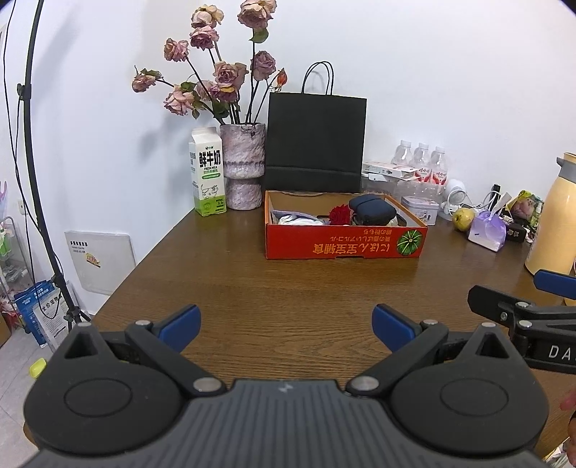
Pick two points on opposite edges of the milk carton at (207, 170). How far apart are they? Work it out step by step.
Actual size ≈ 8.3 cm
Edge pixels: (191, 172), (223, 170)
Apparent size = √((223 − 191)² + (172 − 170)²) = 32 px
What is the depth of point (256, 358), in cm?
29.3
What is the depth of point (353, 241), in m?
0.491
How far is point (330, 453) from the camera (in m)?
0.038
